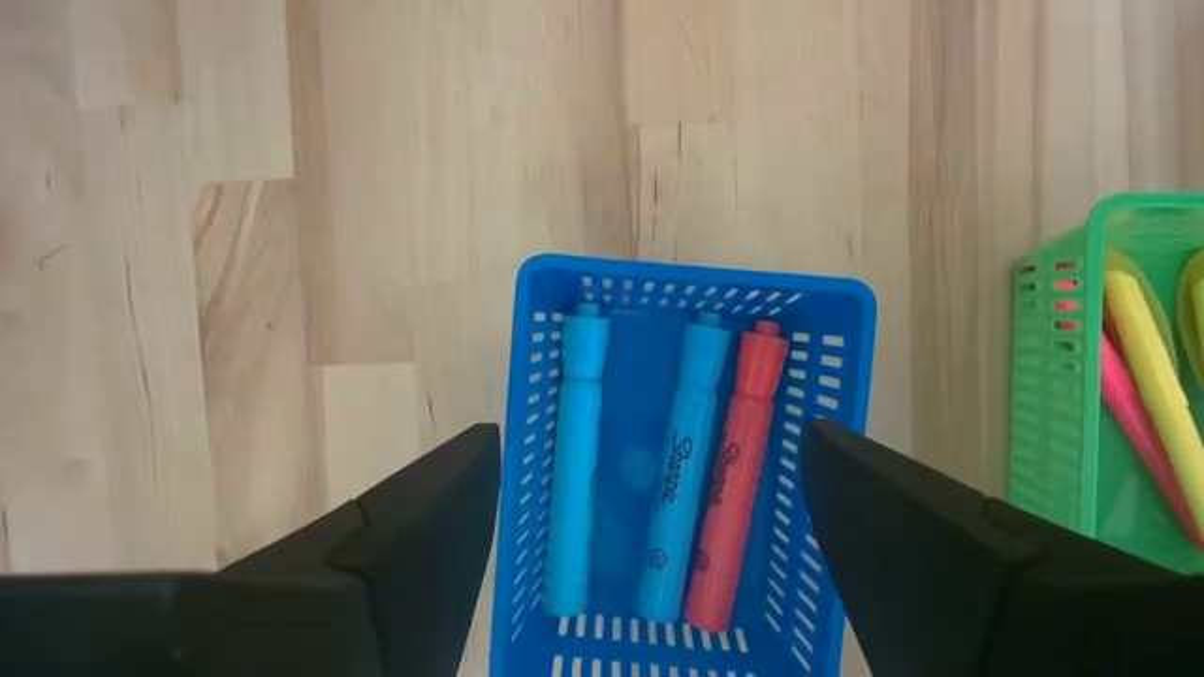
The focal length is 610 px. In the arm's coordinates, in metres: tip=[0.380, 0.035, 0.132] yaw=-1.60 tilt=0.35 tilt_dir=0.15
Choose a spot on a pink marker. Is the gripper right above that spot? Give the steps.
Pink marker: at (1129, 433)
Where the gripper would land: (644, 383)
Offset right in the image ≈ 0.190 m
Offset up in the image ≈ -0.017 m
Image right, in the arm's axes = (cos(yaw), sin(yaw)) = (cos(-1.60), sin(-1.60)) = (-0.029, -1.000)
Image up, in the arm's axes = (-sin(yaw), cos(yaw)) = (1.000, -0.029)
Move = offset right × image right + offset up × image up = 0.190 × (-0.029, -1.000) + (-0.017) × (1.000, -0.029) = (-0.023, -0.190) m
New position = tip + move = (0.380, 0.035) + (-0.023, -0.190) = (0.357, -0.155) m
Length of the move = √((-0.023)² + (-0.190)²) = 0.191 m
Lined up (within 0.02 m)? 0.191 ≥ 0.02, so no
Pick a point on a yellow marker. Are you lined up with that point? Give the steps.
Yellow marker: at (1150, 367)
Where the gripper would land: (644, 383)
Offset right in the image ≈ 0.188 m
Offset up in the image ≈ 0.008 m
Image right, in the arm's axes = (cos(yaw), sin(yaw)) = (cos(-1.60), sin(-1.60)) = (-0.029, -1.000)
Image up, in the arm's axes = (-sin(yaw), cos(yaw)) = (1.000, -0.029)
Move = offset right × image right + offset up × image up = 0.188 × (-0.029, -1.000) + 0.008 × (1.000, -0.029) = (0.003, -0.188) m
New position = tip + move = (0.380, 0.035) + (0.003, -0.188) = (0.383, -0.153) m
Length of the move = √(0.003² + (-0.188)²) = 0.188 m
Lined up (within 0.02 m)? 0.188 ≥ 0.02, so no
